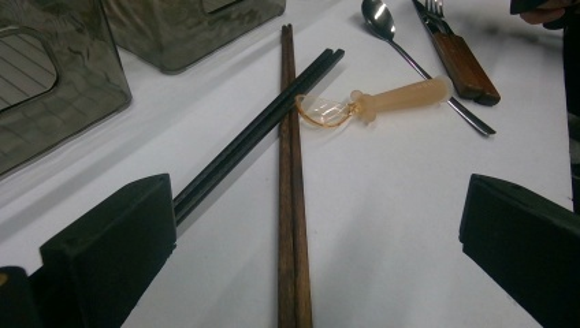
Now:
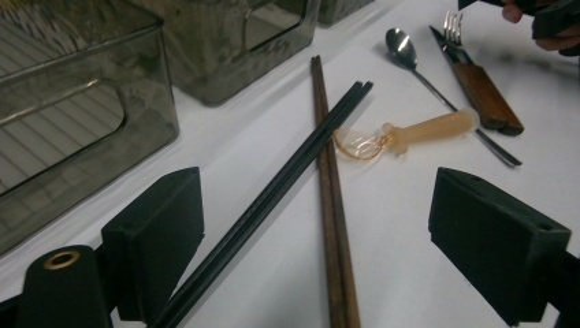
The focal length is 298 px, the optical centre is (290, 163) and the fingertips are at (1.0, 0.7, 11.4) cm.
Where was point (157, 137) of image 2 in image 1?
[107, 103]
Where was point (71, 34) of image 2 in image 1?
out of view
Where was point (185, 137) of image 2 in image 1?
[138, 104]
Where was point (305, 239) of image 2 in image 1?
[260, 208]
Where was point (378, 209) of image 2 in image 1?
[340, 177]
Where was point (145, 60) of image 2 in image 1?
[77, 12]
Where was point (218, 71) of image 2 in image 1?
[175, 36]
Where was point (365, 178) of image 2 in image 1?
[330, 146]
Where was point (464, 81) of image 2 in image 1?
[442, 51]
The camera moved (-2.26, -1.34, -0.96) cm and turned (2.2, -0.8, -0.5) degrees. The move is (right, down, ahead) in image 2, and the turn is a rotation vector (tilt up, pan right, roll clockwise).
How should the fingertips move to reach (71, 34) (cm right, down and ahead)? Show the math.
Same point in image 1: out of view, so can't triangulate
Depth ≈ 21.2 cm
Right of the camera ≈ -15.7 cm
Down from the camera ≈ -9.3 cm
From the fingertips = (right, down, depth) - fingertips = (-15.7, -9.3, 21.2) - (1.0, 0.7, 11.4) = (-16.7, -10.0, 9.8) cm
Between the fingers? no
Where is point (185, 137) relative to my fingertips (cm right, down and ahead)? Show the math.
Same point in image 1: (138, 104)
Lens distortion: small
With the camera's turn undone = (138, 104) rotated by (-2.2, 0.8, 0.5) degrees = (145, 115)
Shift in x = 145 - 185 = -40 px
Pixels from centre = 145 - 290 = -145 px
Depth = (focal length × move right - pixels from centre × move ahead) / shift = (298 × (-2.26) - (-145) × (-0.96)) / (-40) = (-673.48 - 139.2) / (-40) = -812.68 / (-40) = 20.3 cm
Right of the camera = (x - centre x) × depth / focal length = (185 - 290) × 20.3 / 298 = -7.2 cm
Down from the camera = (y - centre y) × depth / focal length = (137 - 163) × 20.3 / 298 = -1.8 cm
From the fingertips = (right, down, depth) - fingertips = (-7.2, -1.8, 20.3) - (1.0, 0.7, 11.4) = (-8.2, -2.5, 8.9) cm
Between the fingers? no
